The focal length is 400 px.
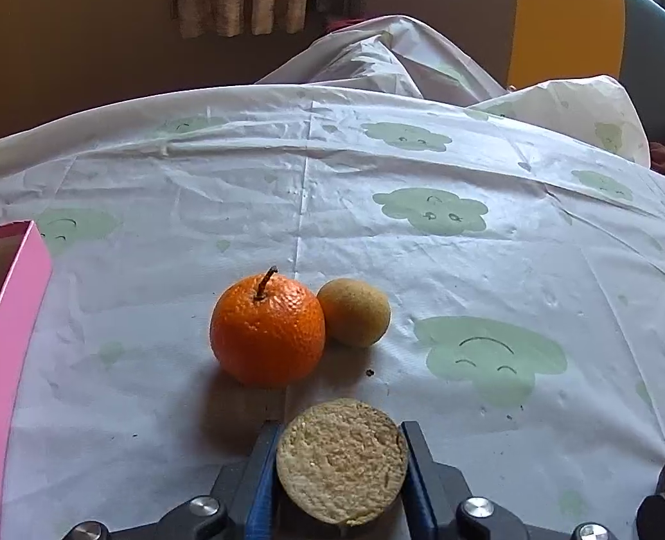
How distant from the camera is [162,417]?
0.12 m

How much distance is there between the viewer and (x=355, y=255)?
0.18 m

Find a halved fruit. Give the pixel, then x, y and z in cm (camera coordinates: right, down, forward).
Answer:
(341, 461), at (0.2, 4.9, 9.2)

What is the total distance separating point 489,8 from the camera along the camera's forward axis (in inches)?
28.58

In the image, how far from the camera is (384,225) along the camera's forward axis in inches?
7.96

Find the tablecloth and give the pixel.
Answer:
(541, 237)

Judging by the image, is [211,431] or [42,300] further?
[42,300]

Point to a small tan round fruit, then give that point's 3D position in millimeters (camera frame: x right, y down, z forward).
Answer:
[353, 312], at (7, 15, 136)

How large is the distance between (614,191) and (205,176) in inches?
12.68

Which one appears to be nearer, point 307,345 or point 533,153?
point 307,345

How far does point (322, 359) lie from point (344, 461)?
53mm

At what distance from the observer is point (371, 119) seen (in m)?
0.30

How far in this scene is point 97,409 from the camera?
0.12 m

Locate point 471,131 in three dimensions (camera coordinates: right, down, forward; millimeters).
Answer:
(116, -120, 306)

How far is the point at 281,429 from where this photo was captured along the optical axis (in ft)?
0.35

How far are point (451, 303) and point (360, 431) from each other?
0.281 feet

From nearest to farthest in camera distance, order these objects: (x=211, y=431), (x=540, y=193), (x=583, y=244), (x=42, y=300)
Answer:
(x=211, y=431) → (x=42, y=300) → (x=583, y=244) → (x=540, y=193)

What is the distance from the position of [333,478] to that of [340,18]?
0.98 meters

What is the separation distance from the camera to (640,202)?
0.894 feet

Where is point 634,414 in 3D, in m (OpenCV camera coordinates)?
(0.134, 0.058, 0.128)
